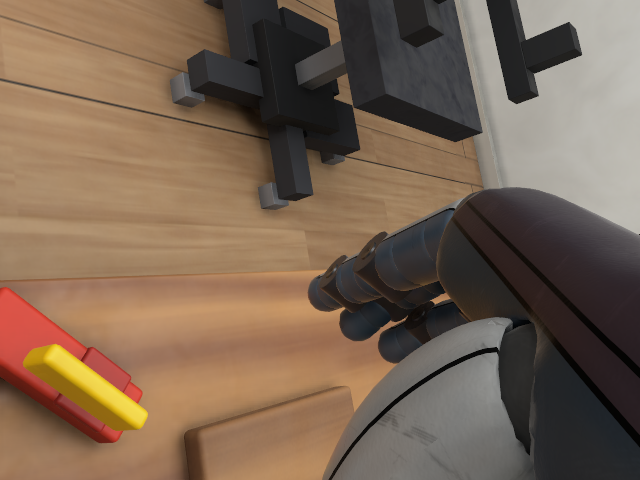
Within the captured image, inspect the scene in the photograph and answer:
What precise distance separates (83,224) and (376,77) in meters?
0.644

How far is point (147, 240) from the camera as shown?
1295mm

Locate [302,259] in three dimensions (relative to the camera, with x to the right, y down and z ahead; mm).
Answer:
(-49, 55, 1698)

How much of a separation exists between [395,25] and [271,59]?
0.369 metres

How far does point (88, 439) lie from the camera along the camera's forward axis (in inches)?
12.77

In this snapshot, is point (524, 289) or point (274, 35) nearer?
point (524, 289)

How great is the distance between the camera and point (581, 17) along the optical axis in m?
2.695

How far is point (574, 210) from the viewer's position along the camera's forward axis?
0.097 meters

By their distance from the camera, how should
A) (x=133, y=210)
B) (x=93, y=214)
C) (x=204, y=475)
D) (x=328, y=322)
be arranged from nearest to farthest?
(x=204, y=475) < (x=328, y=322) < (x=93, y=214) < (x=133, y=210)

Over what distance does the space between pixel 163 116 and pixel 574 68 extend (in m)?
2.046

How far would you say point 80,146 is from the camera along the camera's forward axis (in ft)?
3.996

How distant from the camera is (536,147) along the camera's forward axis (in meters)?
2.805

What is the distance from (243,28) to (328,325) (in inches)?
47.63

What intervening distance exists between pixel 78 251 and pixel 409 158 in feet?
4.892

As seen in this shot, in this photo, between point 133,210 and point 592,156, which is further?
point 592,156

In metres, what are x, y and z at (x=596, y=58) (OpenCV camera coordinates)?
(1.214, -0.797, 2.653)

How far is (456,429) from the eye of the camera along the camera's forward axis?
0.241 ft

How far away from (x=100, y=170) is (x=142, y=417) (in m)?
1.056

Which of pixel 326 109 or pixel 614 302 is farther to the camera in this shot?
pixel 326 109

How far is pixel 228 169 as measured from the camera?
1.543 metres

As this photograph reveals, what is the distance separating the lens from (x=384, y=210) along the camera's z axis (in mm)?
2120

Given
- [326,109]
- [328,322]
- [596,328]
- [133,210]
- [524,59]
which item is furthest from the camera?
[326,109]

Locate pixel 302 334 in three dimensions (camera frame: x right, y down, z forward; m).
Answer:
(-0.014, 0.075, 0.481)
